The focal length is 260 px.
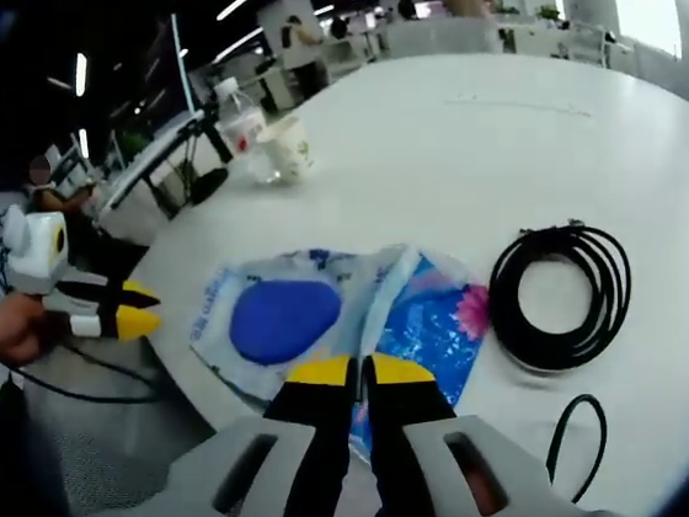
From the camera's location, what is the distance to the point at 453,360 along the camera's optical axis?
144 mm

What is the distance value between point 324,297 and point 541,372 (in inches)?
6.51

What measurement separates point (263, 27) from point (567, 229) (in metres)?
4.95

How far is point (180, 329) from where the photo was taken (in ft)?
0.81

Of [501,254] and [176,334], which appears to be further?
[176,334]

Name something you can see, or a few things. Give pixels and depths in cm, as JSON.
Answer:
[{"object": "crinkled blue-and-white plastic packet", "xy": [315, 314], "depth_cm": 19.4}]

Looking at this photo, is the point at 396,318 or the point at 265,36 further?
the point at 265,36

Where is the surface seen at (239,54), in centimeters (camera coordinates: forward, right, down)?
(333.6, -193.1, -358.5)

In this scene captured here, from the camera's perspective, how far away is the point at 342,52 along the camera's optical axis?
7.087ft

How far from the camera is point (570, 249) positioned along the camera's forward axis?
0.14m

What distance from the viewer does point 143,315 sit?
18.7 cm

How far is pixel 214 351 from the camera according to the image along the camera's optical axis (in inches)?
8.19

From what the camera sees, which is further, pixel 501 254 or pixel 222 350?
pixel 222 350

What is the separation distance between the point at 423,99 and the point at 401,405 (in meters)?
0.52

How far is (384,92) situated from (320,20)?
3.62 metres

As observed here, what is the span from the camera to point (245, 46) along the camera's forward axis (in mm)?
3254

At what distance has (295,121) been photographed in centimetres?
32.0

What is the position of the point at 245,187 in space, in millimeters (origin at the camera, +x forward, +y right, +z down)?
(412, -169, -118)
